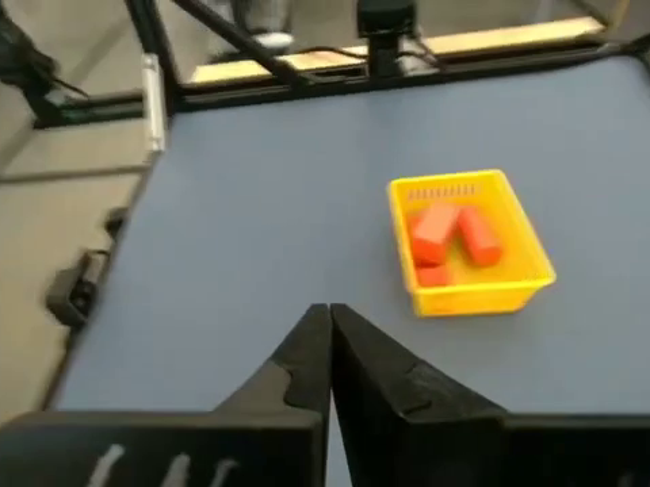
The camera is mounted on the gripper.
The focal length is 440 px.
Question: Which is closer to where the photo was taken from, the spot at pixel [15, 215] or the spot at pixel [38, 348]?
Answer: Between the spot at pixel [15, 215] and the spot at pixel [38, 348], the one that comes first in depth is the spot at pixel [38, 348].

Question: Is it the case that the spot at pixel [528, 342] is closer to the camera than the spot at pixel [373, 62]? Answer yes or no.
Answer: yes

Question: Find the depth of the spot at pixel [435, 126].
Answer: The camera sees the spot at pixel [435, 126] at a depth of 64.1 cm.

